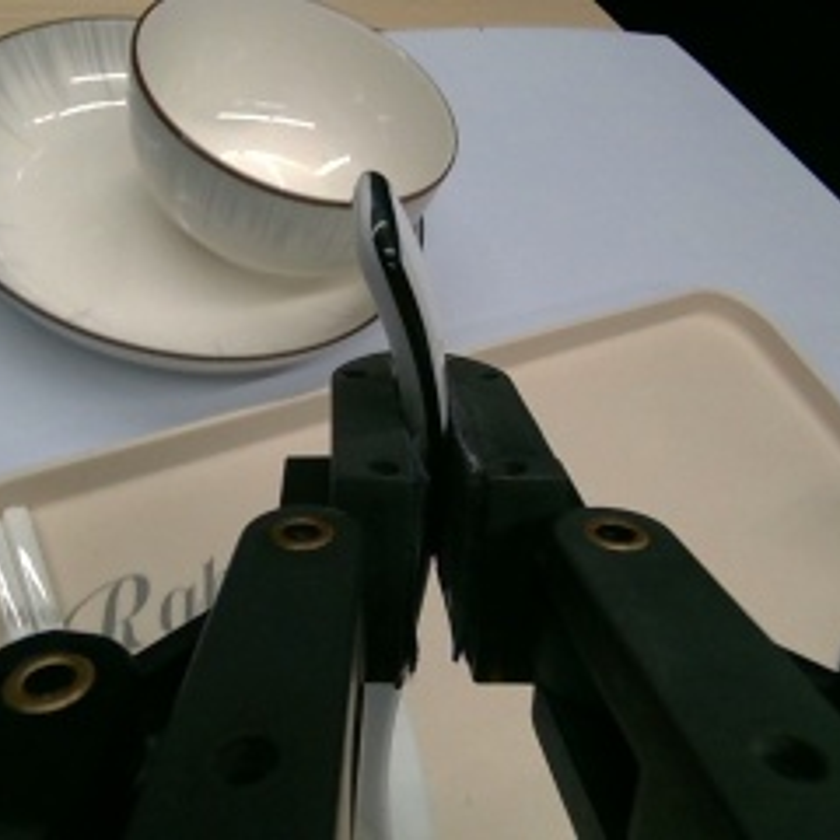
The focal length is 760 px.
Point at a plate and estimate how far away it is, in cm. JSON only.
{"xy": [47, 215], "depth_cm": 27.8}
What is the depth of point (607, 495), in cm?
29.5
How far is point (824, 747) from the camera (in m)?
0.050
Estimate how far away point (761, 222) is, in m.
0.455
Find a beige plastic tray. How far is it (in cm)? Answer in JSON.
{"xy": [705, 439], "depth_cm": 33.0}
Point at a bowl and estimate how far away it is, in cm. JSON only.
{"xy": [285, 99], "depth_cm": 30.3}
